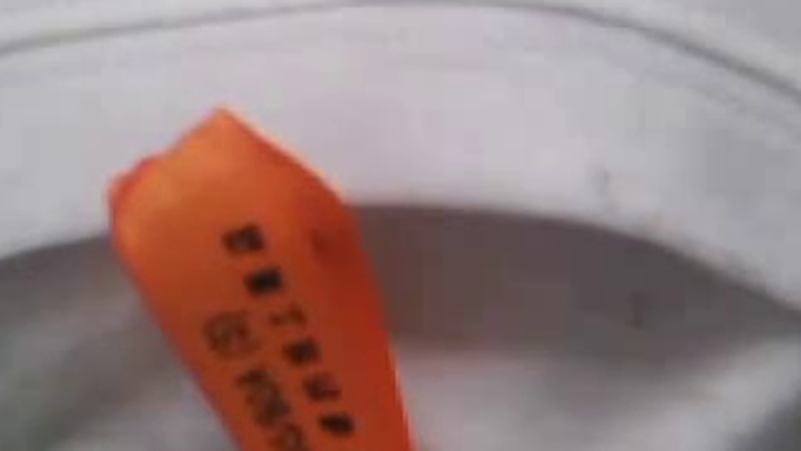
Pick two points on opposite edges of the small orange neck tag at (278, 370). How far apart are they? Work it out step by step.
Real span ≈ 1.7 cm
Edge pixels: (217, 410), (381, 306)
Span in pixels = √((381 − 217)² + (410 − 306)²) = 194 px
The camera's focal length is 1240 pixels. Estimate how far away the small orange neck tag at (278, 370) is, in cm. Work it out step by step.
Depth = focal length × real span ÷ span in pixels = 1240 × 1.7 ÷ 194 = 10.9 cm
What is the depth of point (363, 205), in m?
0.110
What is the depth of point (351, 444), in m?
0.111
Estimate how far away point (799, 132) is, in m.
0.113
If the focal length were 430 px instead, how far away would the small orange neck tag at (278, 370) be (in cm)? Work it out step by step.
Depth = focal length × real span ÷ span in pixels = 430 × 1.7 ÷ 194 = 3.8 cm
